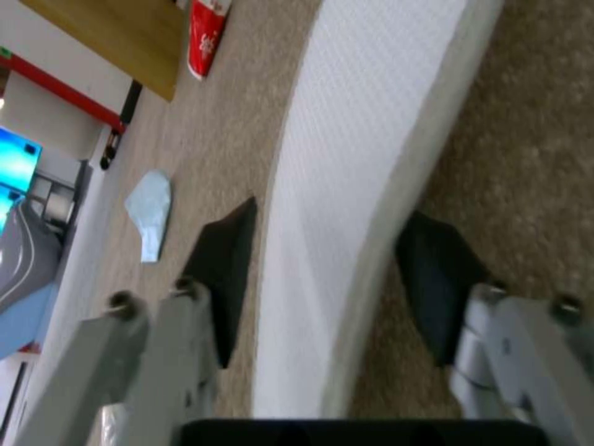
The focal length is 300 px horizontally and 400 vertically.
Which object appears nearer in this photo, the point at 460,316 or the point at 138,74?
the point at 460,316

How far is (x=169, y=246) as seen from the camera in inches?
16.81

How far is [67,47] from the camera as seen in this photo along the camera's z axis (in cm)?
115.3

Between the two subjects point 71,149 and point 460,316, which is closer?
point 460,316

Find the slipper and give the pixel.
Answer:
(359, 185)

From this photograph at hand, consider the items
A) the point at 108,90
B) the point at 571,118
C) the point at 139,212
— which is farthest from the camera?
the point at 108,90

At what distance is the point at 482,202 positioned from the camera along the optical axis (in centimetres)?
11.6

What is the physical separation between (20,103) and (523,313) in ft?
6.334

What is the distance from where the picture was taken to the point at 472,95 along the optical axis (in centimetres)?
13.0

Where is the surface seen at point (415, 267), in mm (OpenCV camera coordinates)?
(42, 11, 104)

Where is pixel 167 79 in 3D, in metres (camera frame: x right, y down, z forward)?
(-0.304, -0.257, 0.701)

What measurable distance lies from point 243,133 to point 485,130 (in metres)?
0.242

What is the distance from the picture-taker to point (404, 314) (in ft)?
0.421

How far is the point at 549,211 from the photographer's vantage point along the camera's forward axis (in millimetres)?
99

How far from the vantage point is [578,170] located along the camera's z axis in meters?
0.096

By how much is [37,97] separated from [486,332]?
1.895m

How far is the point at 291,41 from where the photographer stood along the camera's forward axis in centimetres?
28.2

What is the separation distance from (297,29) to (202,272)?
24.4 cm
